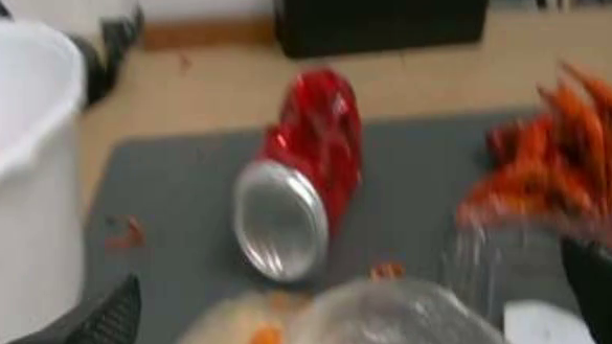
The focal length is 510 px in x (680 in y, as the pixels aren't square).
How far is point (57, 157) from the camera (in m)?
0.214
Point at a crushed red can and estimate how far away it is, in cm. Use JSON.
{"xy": [293, 195], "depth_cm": 25.5}
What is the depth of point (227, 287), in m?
0.283
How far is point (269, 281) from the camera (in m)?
0.286
